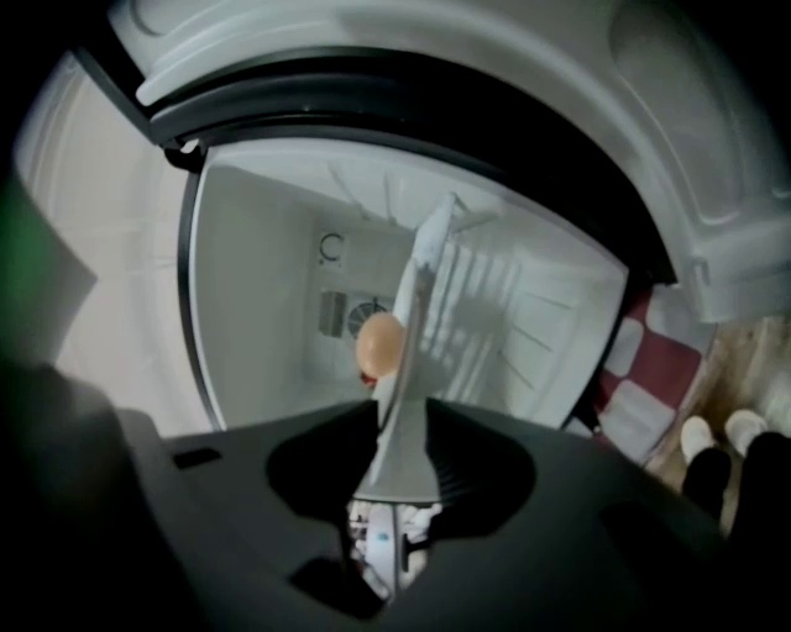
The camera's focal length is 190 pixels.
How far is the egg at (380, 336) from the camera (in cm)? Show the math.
Physical size ≈ 5.6 cm
Opposite edges: (380, 311), (380, 378)
Apparent size = 378 − 311 = 67 px
Depth = focal length × physical size / apparent size = 190 × 5.6 / 67 = 15.9 cm
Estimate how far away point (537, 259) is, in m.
0.234
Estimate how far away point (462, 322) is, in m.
0.346
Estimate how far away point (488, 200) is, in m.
0.110
